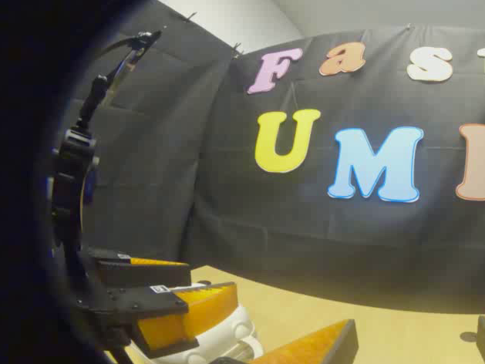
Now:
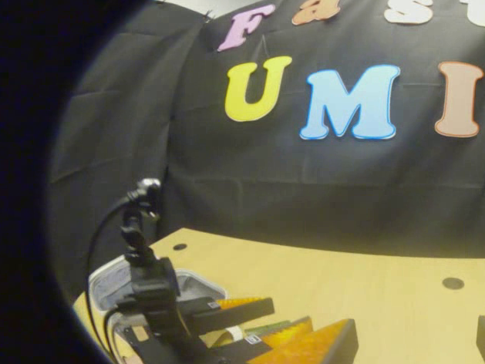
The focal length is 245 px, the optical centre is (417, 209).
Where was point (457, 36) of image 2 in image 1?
[476, 94]
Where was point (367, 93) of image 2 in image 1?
[392, 156]
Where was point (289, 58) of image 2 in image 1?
[318, 112]
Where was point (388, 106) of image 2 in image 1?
[412, 169]
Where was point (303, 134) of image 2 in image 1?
[331, 192]
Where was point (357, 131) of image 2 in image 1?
[382, 193]
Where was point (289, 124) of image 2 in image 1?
[317, 180]
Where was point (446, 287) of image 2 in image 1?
[463, 339]
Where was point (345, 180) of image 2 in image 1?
[370, 239]
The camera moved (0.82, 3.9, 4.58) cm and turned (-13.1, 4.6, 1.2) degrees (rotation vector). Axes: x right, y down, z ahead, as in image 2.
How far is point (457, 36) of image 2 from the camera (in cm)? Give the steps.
Match in image 1: (476, 94)
Lens distortion: too large to triangulate
Estimated depth ≈ 65.0 cm
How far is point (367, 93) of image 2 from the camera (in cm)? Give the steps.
Match in image 1: (392, 156)
Lens distortion: too large to triangulate
Estimated depth ≈ 70.9 cm
